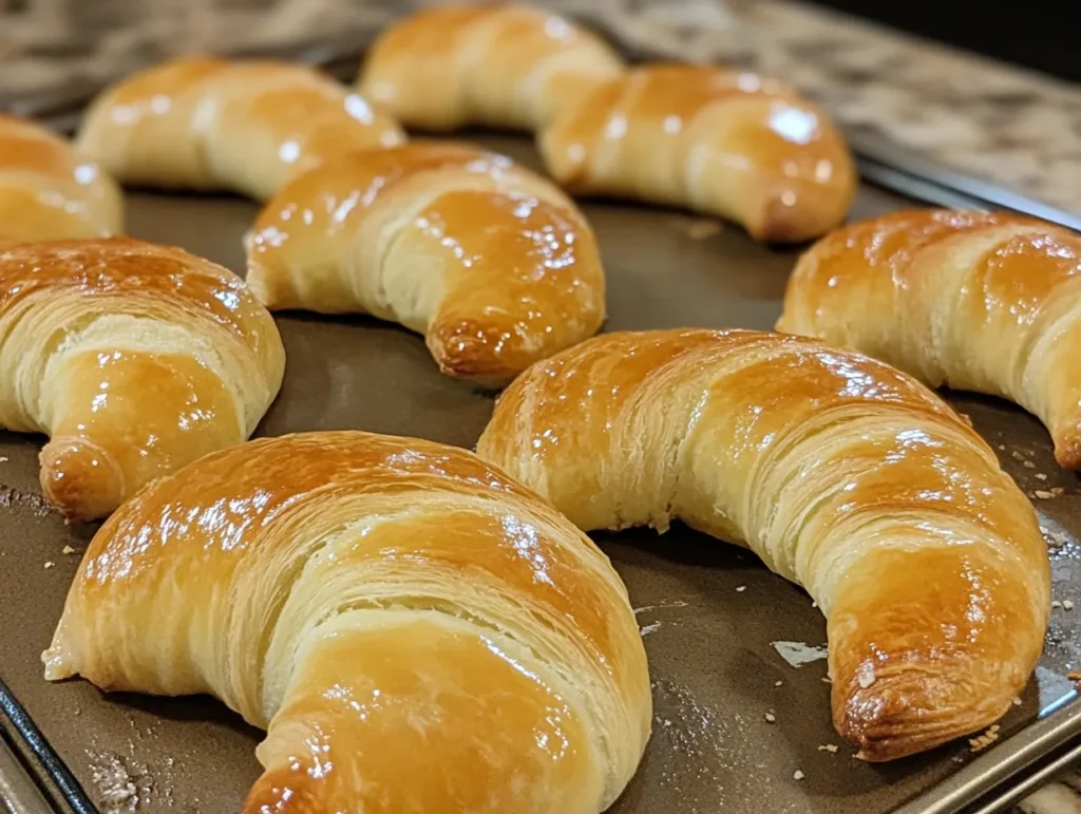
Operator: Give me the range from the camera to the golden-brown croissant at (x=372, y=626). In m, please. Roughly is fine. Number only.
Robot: 0.36
